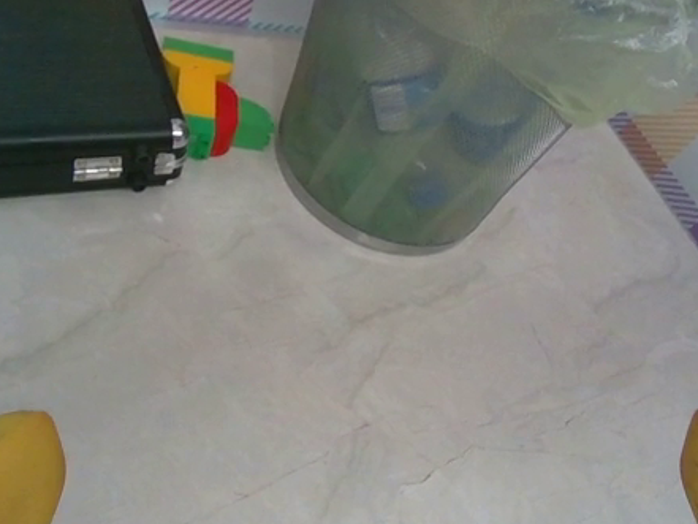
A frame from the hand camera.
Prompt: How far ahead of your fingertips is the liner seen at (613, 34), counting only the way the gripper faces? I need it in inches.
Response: That'd be 11.0 inches.

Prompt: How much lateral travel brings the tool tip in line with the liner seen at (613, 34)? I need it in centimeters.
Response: Approximately 13.5 centimeters to the right.

